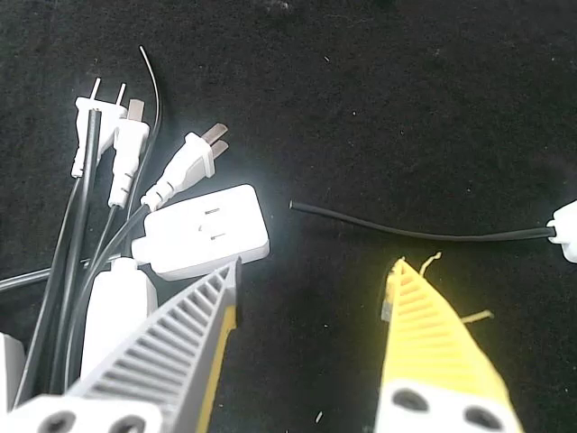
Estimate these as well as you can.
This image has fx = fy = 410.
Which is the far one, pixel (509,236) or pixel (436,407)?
The farther one is pixel (509,236).
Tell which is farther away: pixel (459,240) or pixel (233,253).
Pixel (459,240) is more distant.
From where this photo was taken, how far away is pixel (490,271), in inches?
Around 7.8 inches.
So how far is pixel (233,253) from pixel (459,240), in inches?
4.5 inches or so.
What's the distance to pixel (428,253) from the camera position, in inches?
Roughly 7.9 inches.
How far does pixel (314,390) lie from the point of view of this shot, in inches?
Roughly 6.7 inches.
